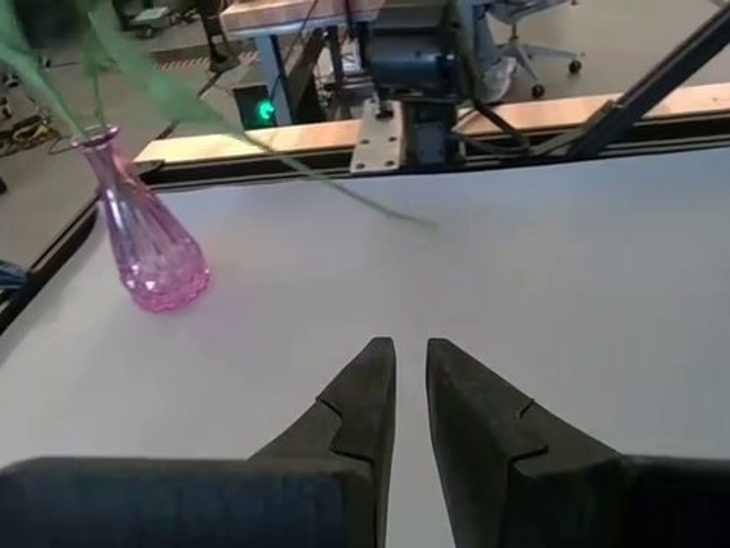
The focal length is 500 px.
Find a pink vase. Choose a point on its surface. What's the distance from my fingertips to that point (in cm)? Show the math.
Where the fingertips would meet: at (415, 364), depth ≈ 11.0 cm
Pink vase: at (161, 265), depth ≈ 39.0 cm
Forward = object depth - fingertip depth = 39.0 - 11.0 = 28.0 cm
Right of the fingertips ≈ -17.5 cm
Down from the fingertips ≈ -2.9 cm
Straight-line distance = √(forward² + right² + down²) = √(28.0² + (-17.5)² + (-2.9)²) = 33.1 cm
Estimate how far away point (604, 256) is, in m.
0.372
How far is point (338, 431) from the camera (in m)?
0.065
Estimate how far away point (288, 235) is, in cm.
46.0
